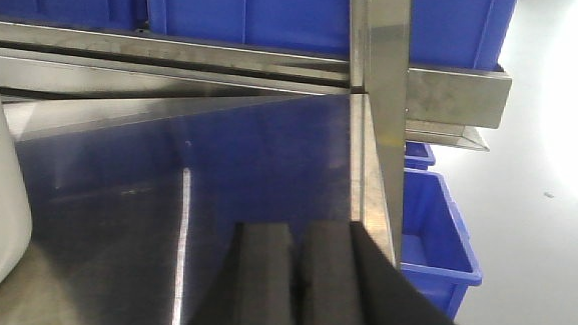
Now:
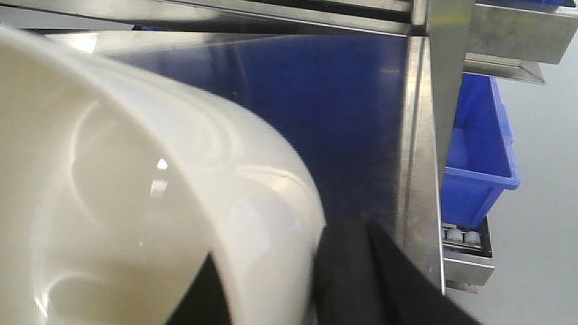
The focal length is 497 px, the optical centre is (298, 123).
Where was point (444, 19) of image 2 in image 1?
[381, 78]
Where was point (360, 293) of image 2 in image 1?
on the gripper
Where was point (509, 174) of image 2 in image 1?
[470, 269]
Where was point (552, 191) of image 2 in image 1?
[519, 304]
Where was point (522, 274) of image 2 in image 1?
out of view
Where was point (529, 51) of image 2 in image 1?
[467, 113]
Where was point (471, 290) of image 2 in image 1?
out of view
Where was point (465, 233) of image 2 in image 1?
out of view
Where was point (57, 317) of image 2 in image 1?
out of view
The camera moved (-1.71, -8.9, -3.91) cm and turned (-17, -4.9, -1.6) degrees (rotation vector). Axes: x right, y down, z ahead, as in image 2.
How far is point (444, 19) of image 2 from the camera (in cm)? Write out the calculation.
In image 1: (381, 78)
Lens distortion: small
Without the rotation = (381, 78) rotated by (17, 4.9, 1.6) degrees = (437, -79)
Disparity in y = -79 - 19 = -98 px
Pixels from centre = -79 - 123 = -202 px
Depth = (focal length * move down - pixels from centre * move ahead) / disparity = (497 * (-8.9) - (-202) * (-3.91)) / (-98) = (-4423.3 - 789.82) / (-98) = -5213.12 / (-98) = 53.2 cm
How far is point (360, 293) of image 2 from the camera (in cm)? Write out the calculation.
In image 1: it moves with the camera, so can't triangulate
Depth ~ 9.1 cm
